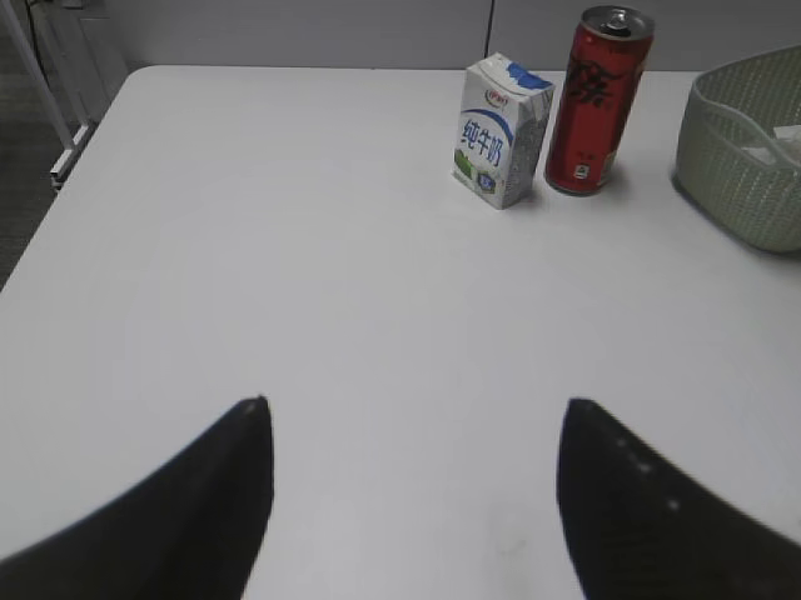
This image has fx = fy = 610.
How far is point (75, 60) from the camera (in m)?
0.65
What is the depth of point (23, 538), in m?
0.32
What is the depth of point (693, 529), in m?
0.07
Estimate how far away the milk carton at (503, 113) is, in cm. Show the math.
Physical size ~ 11.0 cm
Edge pixels: (486, 201), (514, 62)
Apparent size = sqrt((514 - 486)**2 + (201 - 62)**2) = 142 px
Depth = focal length * physical size / apparent size = 610 * 11.0 / 142 = 47.3 cm
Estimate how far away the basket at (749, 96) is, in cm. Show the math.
Physical size ~ 14.9 cm
Edge pixels: (738, 61), (738, 238)
Apparent size = 238 - 61 = 177 px
Depth = focal length * physical size / apparent size = 610 * 14.9 / 177 = 51.4 cm
